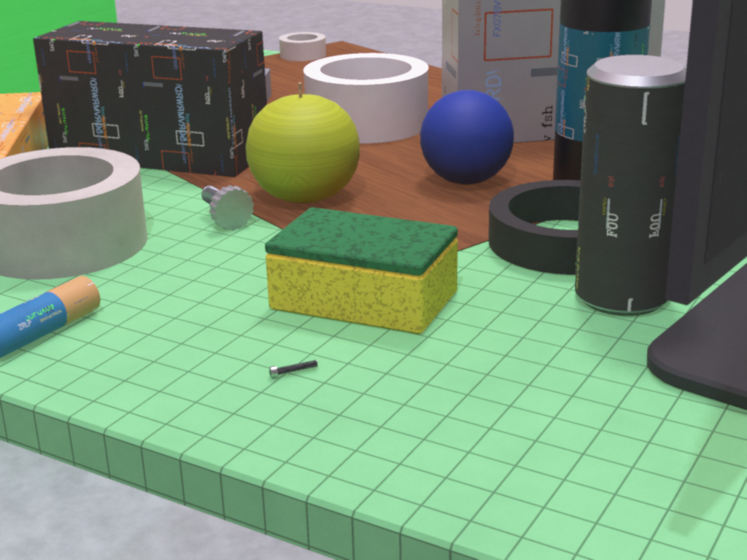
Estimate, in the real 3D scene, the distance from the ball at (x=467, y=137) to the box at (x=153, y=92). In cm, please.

23.7 centimeters

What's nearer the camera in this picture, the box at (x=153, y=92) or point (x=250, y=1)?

the box at (x=153, y=92)

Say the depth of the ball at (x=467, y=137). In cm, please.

78.5 centimeters

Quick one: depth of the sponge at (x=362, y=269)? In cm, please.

61.5 centimeters

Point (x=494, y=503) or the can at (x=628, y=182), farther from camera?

the can at (x=628, y=182)

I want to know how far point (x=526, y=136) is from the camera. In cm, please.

91.1 centimeters

